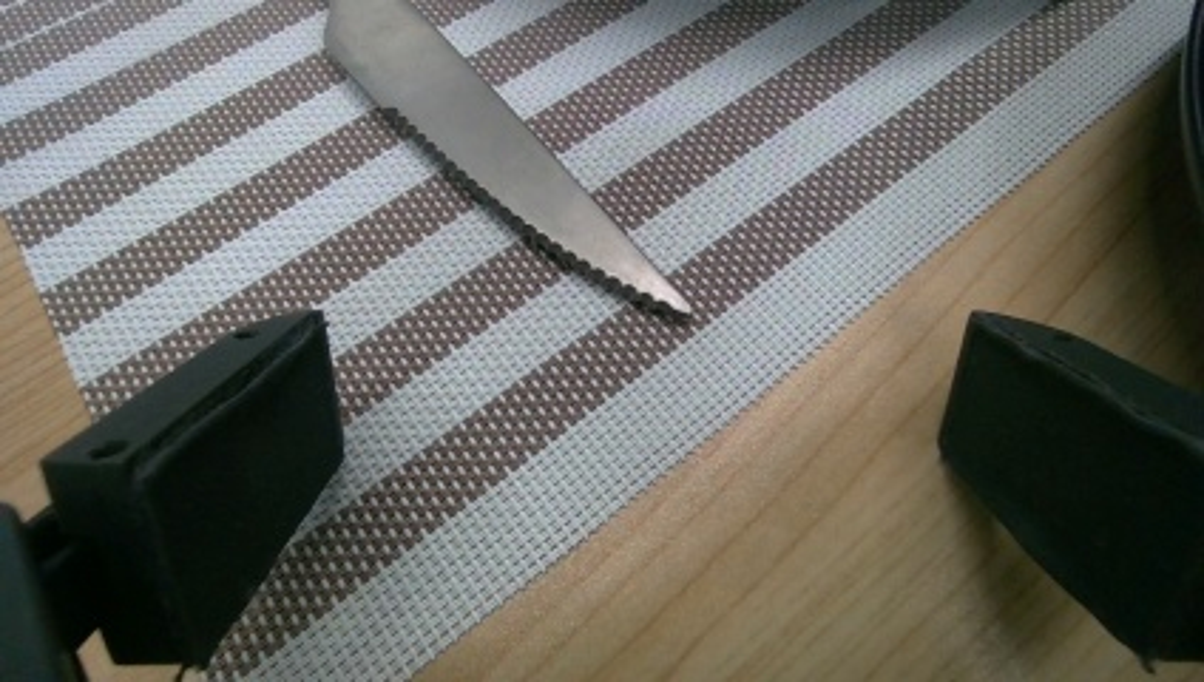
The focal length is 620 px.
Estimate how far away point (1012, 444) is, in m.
0.07
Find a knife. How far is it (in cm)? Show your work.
Location: (495, 152)
Opposite edges: (471, 196), (533, 138)
Apparent size = sqrt((533 - 471)^2 + (196 - 138)^2) = 85 px
Real size: about 1.6 cm
Depth = focal length * real size / apparent size = 620 * 1.6 / 85 = 11.7 cm
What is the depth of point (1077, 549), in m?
0.07
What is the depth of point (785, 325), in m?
0.10
